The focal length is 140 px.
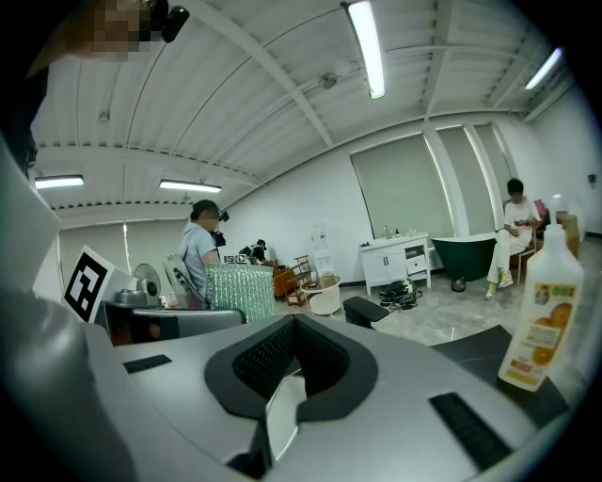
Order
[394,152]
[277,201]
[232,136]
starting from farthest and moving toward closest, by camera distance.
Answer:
[277,201] → [394,152] → [232,136]

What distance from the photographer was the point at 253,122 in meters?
1.513

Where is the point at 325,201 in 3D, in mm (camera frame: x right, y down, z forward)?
(523, -803, 2659)

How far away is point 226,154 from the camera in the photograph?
1.986 metres

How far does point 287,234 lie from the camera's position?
304.8 cm

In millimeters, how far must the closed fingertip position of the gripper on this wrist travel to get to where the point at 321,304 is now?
1961

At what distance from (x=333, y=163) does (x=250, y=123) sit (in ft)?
5.471

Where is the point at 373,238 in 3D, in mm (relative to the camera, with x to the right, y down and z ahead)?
(1344, -85, 2367)

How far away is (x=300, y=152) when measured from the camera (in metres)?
2.576

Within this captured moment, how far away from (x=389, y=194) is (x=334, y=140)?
1.409 m

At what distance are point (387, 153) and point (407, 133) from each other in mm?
594

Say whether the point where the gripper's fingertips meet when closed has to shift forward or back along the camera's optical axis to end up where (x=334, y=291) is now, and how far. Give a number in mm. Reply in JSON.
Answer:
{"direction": "forward", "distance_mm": 1948}

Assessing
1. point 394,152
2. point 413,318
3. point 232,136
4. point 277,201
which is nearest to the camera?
point 413,318

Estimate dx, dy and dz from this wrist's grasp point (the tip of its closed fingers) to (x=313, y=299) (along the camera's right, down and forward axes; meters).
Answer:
(0.230, 0.799, 1.940)

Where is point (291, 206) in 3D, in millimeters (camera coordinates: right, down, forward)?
(-168, -788, 2978)

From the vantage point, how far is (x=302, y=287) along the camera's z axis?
77.02 inches

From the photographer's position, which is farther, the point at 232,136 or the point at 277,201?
the point at 277,201

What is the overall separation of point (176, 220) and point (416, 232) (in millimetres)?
4983

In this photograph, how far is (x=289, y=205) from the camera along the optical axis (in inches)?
117.89

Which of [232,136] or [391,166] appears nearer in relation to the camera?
[232,136]

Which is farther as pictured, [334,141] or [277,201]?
[277,201]

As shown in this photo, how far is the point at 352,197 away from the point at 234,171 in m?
2.336

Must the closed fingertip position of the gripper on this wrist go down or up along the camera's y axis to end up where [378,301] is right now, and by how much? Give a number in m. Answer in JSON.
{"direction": "down", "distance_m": 0.747}

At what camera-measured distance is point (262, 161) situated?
2546 millimetres

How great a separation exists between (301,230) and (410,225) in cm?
205.3

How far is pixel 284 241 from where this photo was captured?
308.7 cm

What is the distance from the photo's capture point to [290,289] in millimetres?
2687
